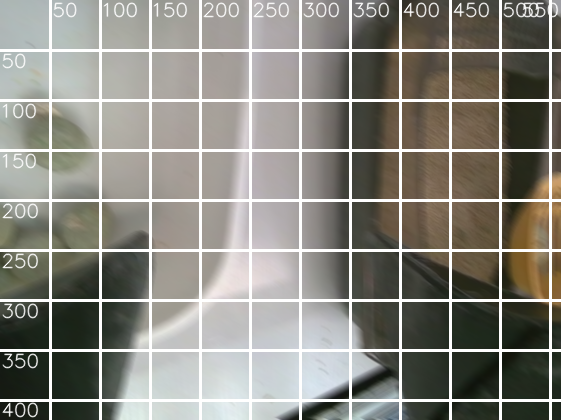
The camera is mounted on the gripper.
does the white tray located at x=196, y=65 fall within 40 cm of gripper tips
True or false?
true
